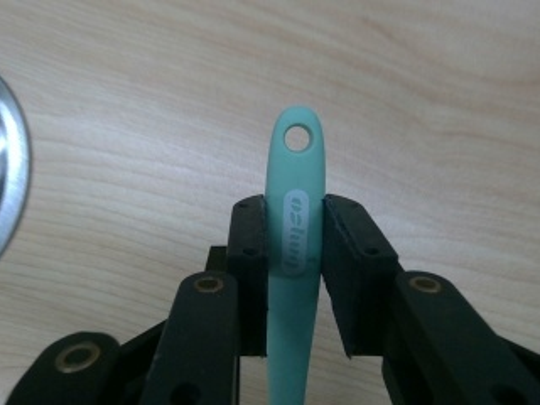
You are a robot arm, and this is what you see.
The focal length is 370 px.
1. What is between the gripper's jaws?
A teal handle with a hole at its end is between the black gripper jaws.
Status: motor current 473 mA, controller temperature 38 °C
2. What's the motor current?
The motor current is 473 mA.
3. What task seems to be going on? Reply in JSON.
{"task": "gripping a utensil by its handle"}
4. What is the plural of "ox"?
Oxen
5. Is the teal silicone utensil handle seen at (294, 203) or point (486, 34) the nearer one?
the teal silicone utensil handle seen at (294, 203)
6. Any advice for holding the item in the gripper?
Keep a firm, even grip on both sides of the handle so it doesn't twist or slip.
